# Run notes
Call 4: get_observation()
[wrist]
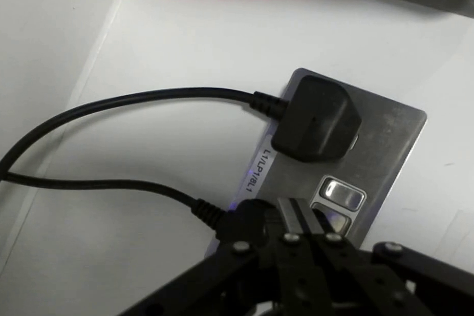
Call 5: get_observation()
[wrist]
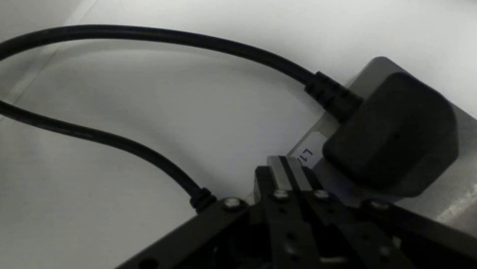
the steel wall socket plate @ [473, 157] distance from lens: 5.9 inches.
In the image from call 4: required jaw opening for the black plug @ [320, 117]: 1.7 inches.
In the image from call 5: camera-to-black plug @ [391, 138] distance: 5.5 inches.
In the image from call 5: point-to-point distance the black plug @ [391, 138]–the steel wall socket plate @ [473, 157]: 1.8 inches.
